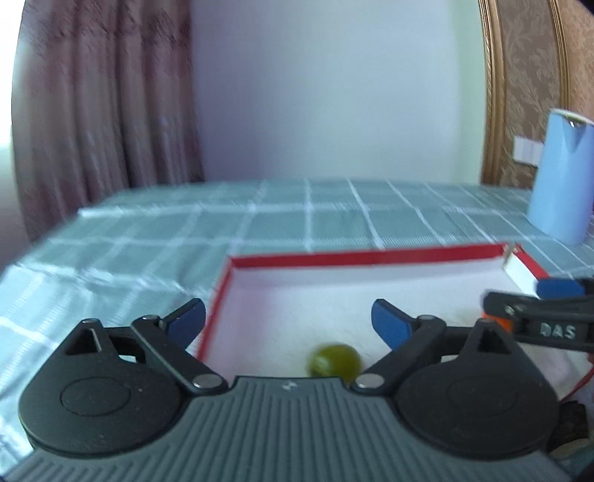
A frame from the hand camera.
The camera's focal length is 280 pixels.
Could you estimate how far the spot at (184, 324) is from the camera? The depth is 11.5 cm.
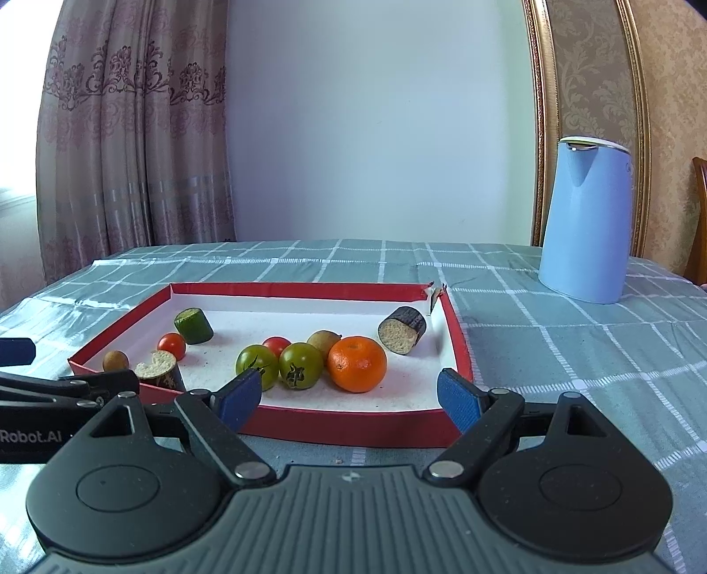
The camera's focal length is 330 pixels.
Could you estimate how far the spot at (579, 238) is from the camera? The depth is 37.4 cm.
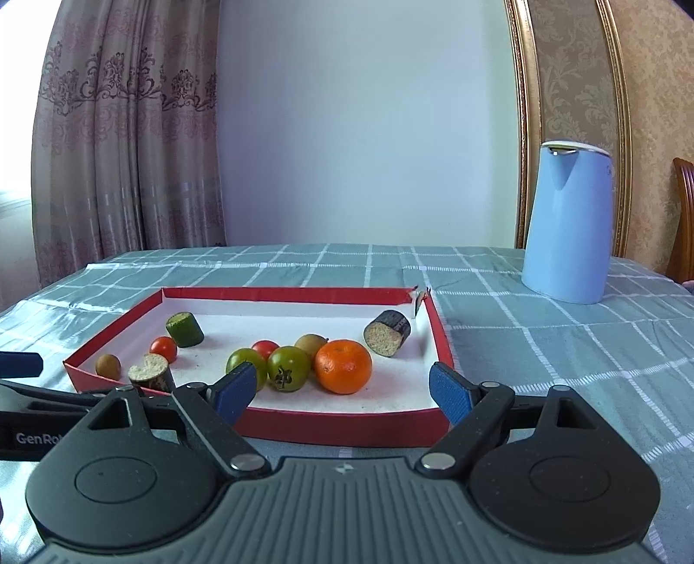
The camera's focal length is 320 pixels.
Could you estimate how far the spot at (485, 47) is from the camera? The depth is 80.4 cm.
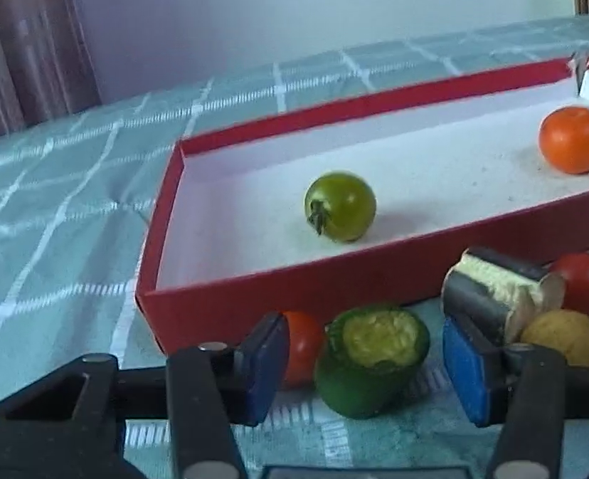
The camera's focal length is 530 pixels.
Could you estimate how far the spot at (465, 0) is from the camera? The depth is 105.6 cm.
